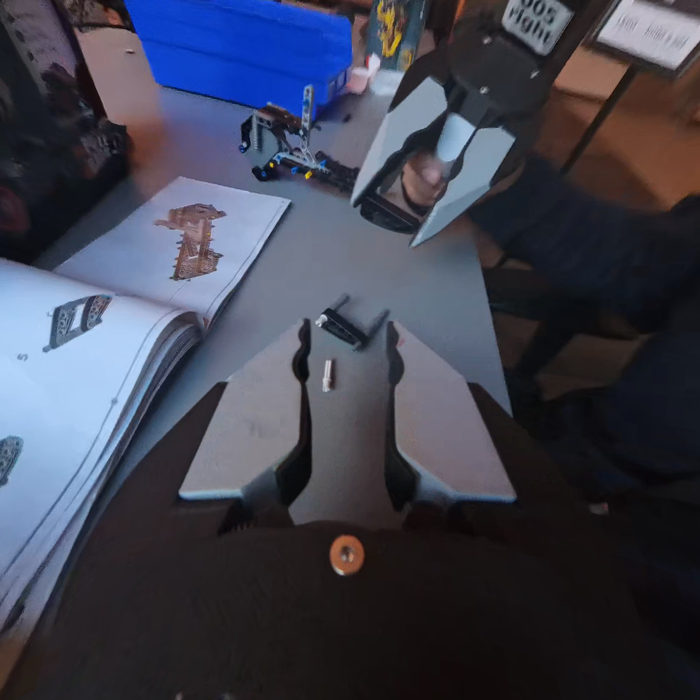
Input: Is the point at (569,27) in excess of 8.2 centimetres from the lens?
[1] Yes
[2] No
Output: [1]
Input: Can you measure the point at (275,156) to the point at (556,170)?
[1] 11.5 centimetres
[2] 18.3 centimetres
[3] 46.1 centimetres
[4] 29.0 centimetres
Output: [4]
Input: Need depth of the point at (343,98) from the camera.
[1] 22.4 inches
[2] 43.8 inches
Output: [1]
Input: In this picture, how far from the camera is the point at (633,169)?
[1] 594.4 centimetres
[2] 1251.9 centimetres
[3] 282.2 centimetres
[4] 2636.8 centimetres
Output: [3]
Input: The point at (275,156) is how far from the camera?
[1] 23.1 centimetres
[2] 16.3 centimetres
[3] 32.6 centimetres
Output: [3]
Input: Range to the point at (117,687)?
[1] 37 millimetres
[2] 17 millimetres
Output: [1]
